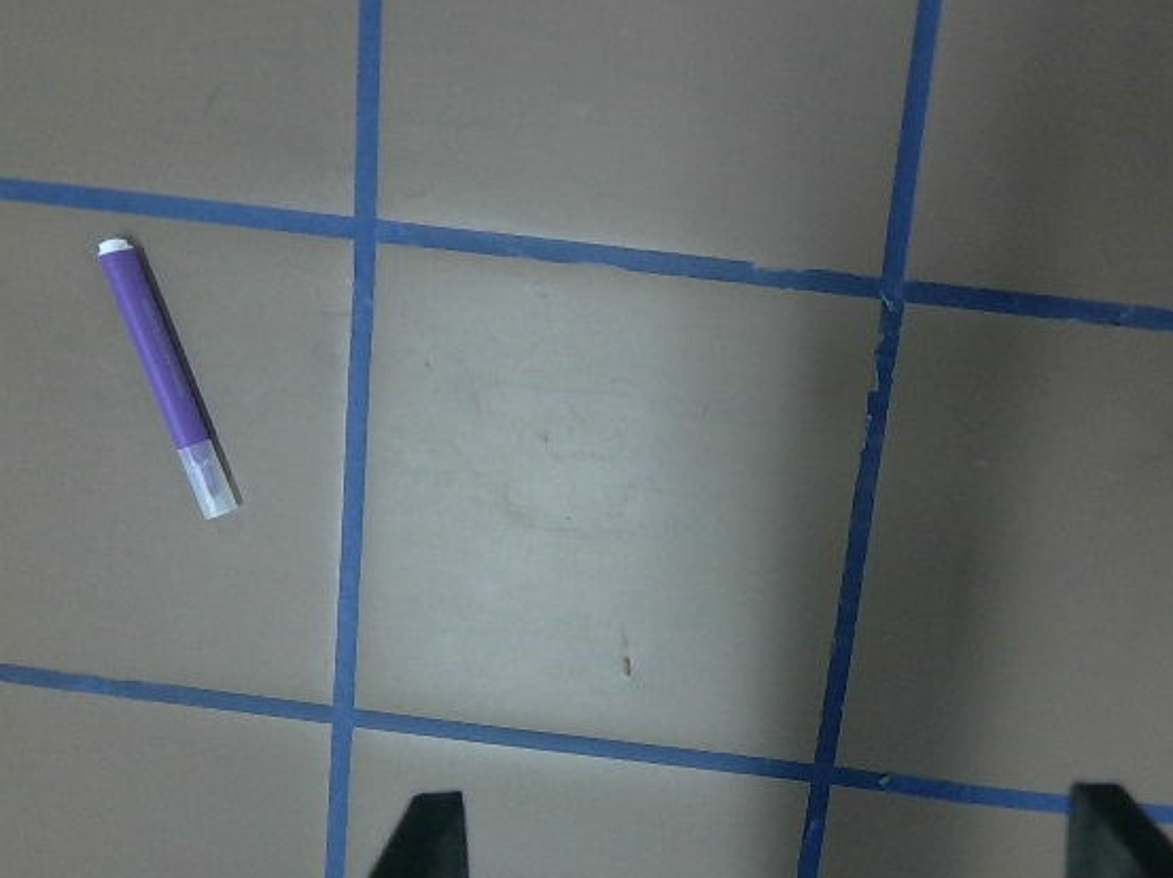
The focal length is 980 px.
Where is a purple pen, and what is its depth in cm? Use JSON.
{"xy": [119, 261], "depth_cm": 44.2}
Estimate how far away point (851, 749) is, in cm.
48.8
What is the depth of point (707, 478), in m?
0.46
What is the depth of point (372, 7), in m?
0.43
